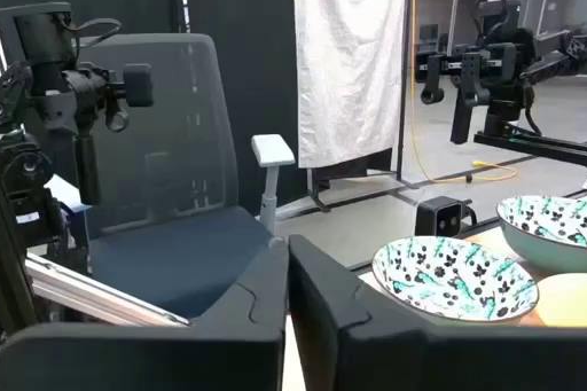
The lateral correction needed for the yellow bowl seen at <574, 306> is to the right.
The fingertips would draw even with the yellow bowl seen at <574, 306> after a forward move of 13cm.
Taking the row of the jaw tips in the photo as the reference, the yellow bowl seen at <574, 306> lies below it.
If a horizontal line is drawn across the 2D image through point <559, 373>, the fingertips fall above it.
